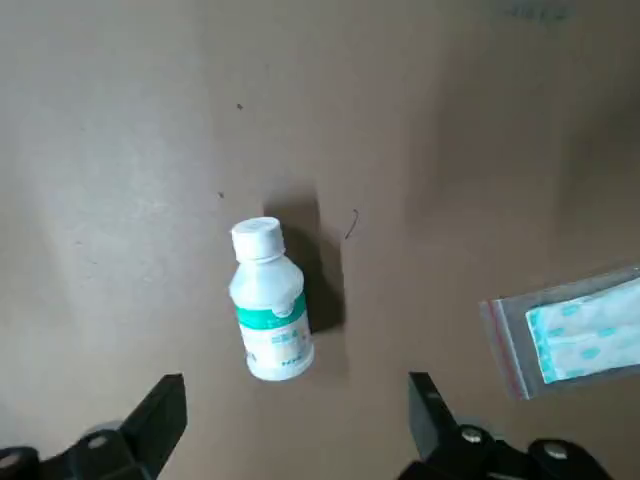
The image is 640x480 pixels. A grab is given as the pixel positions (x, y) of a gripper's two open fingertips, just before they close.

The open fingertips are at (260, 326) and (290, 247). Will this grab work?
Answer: No

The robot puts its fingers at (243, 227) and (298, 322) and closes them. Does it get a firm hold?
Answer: No

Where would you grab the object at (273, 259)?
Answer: [[227, 291], [323, 286]]

